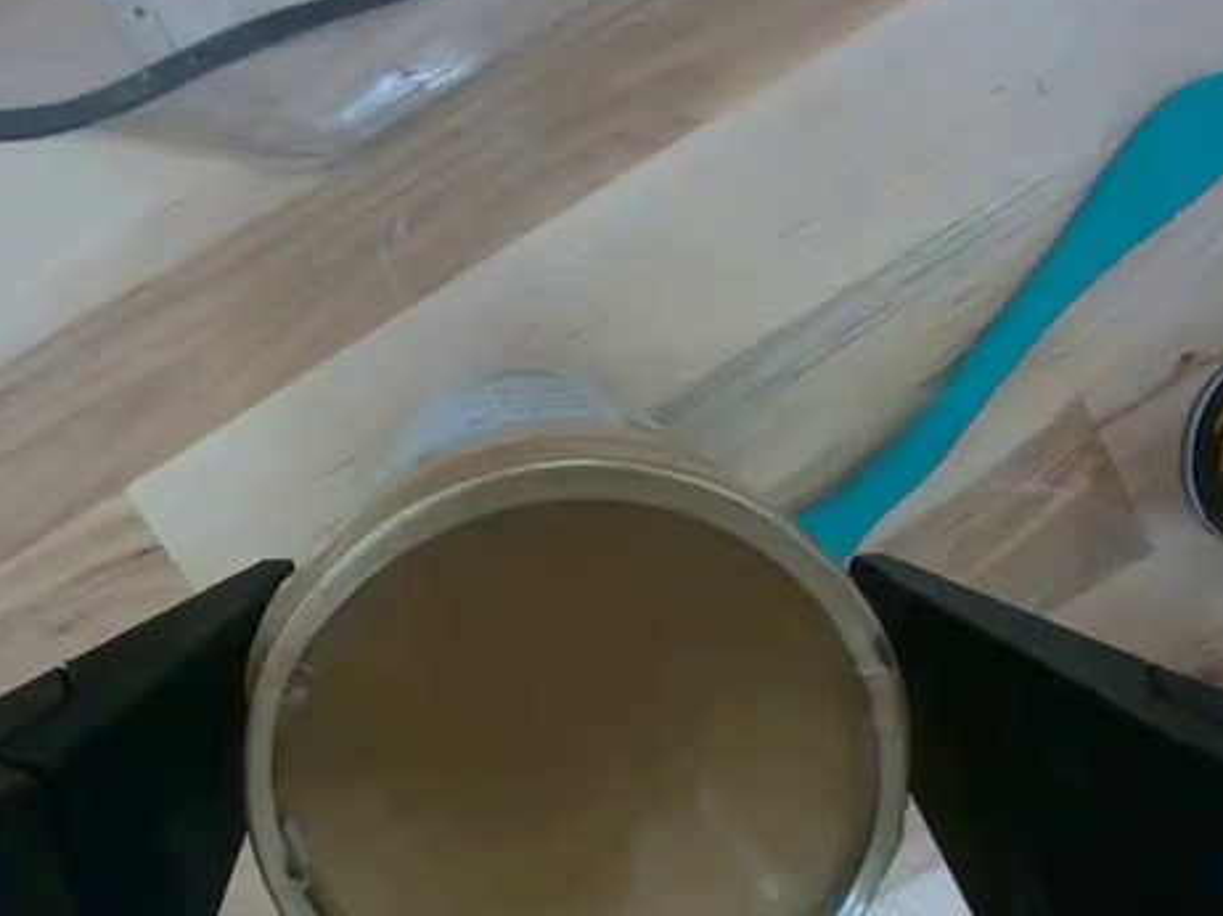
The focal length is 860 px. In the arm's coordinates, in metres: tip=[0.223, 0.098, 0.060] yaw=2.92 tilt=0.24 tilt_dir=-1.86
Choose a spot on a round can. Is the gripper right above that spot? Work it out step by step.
Round can: pixel (578, 679)
Spot straight below the gripper: (588, 596)
Error right in the image ≈ -0.005 m
Error up in the image ≈ 0.002 m
Image right, in the arm's axes = (cos(yaw), sin(yaw)) = (cos(2.92), sin(2.92)) = (-0.976, 0.220)
Image up, in the arm's axes = (-sin(yaw), cos(yaw)) = (-0.220, -0.976)
Move = error right × image right + error up × image up = -0.005 × (-0.976, 0.220) + 0.002 × (-0.220, -0.976) = (0.004, -0.003) m
Target = tip + move = (0.223, 0.098) + (0.004, -0.003) = (0.227, 0.095) m
Distance to move = √(0.004² + (-0.003)²) = 0.005 m
Lined up (within 0.02 m)? 0.005 < 0.02, so yes
